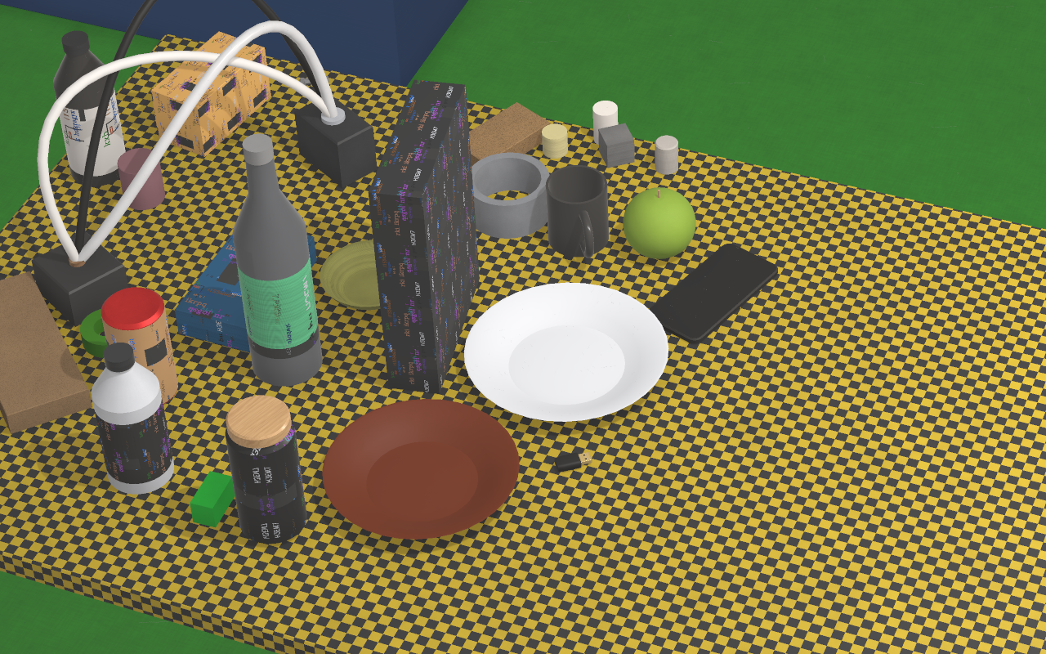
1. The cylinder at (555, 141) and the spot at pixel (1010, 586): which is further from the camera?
the cylinder at (555, 141)
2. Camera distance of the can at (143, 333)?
2.85 m
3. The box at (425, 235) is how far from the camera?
2.78 m
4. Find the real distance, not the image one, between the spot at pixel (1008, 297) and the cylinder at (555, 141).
0.56 m
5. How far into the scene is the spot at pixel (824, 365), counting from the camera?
2.94 m
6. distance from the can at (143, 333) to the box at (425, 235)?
0.32 m
